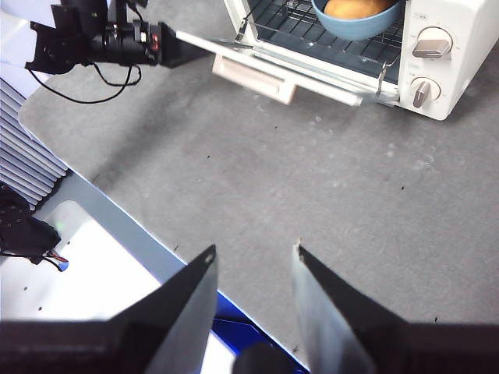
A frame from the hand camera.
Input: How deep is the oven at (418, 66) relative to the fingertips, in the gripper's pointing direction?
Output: 323 mm.
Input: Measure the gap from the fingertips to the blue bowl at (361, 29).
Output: 386 mm.
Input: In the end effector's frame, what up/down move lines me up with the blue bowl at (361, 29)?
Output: Up by 95 mm.
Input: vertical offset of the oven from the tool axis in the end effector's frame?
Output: Up by 53 mm.
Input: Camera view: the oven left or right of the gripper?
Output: Right.
